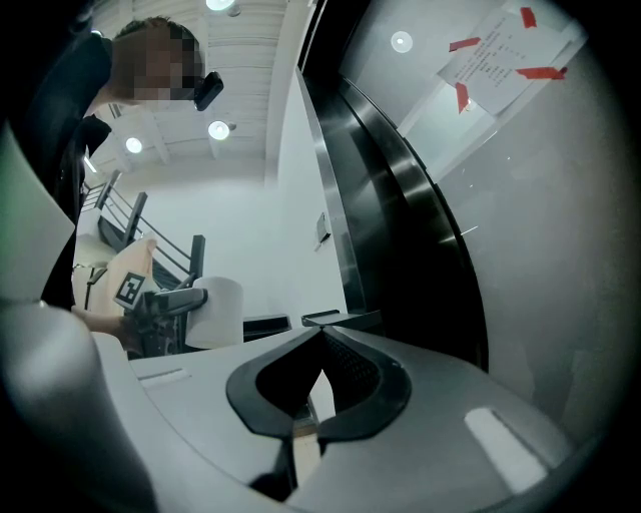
Which is closer to where the photo was taken from, pixel x=318, y=206 or pixel x=222, y=263? Reply in plain English. Answer: Pixel x=318, y=206 is nearer.
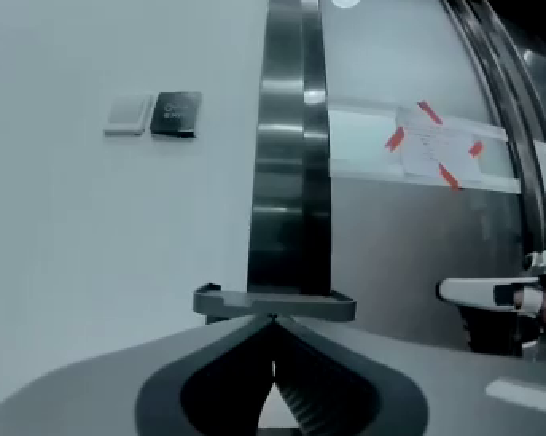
Which is closer to where the photo was taken from, pixel x=169, y=194 or pixel x=432, y=191? Reply in plain English. Answer: Pixel x=169, y=194 is nearer.
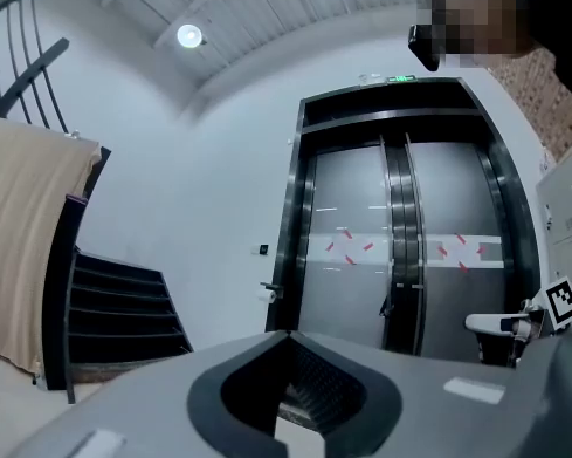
Which is closer to where the photo was taken from, pixel x=421, y=156 or pixel x=303, y=123? Reply in plain English. Answer: Pixel x=421, y=156 is nearer.
